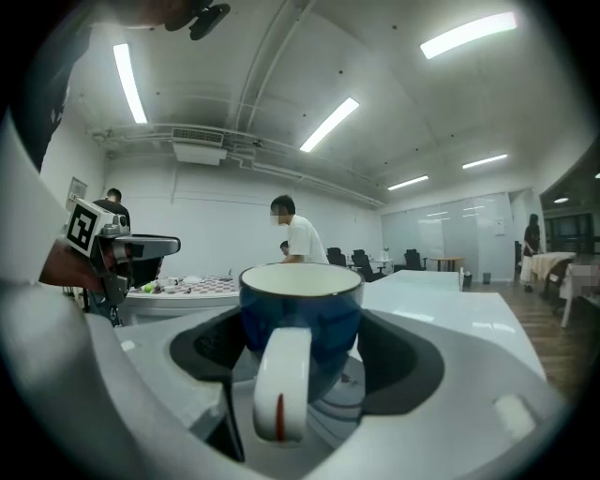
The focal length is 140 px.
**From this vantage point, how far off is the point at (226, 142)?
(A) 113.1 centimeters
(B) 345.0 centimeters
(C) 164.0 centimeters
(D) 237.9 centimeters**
D

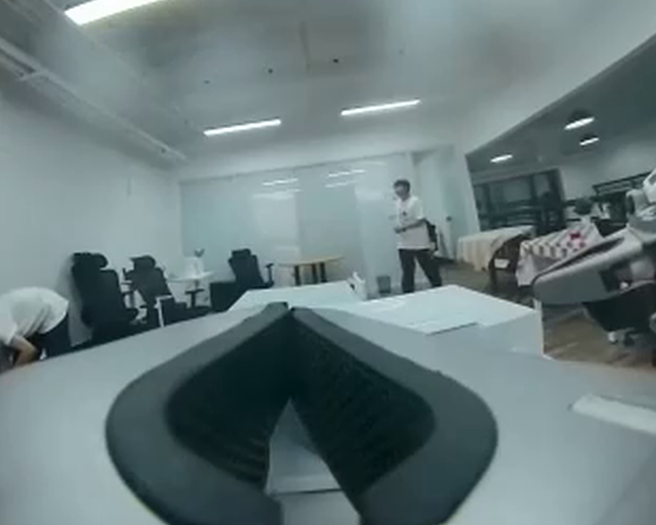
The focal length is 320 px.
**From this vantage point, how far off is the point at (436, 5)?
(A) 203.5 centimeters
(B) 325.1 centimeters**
B

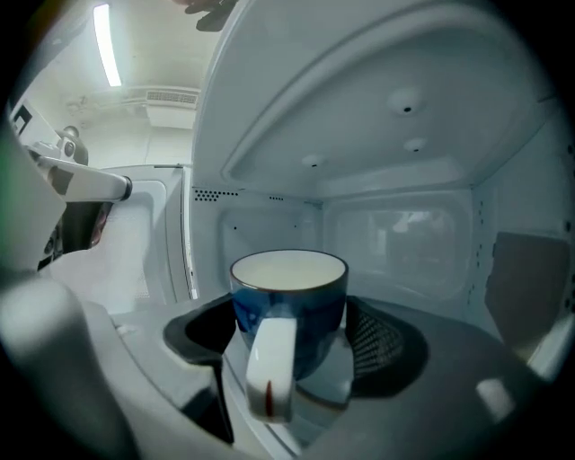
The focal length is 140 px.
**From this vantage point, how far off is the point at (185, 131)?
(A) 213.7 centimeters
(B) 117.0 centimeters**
A

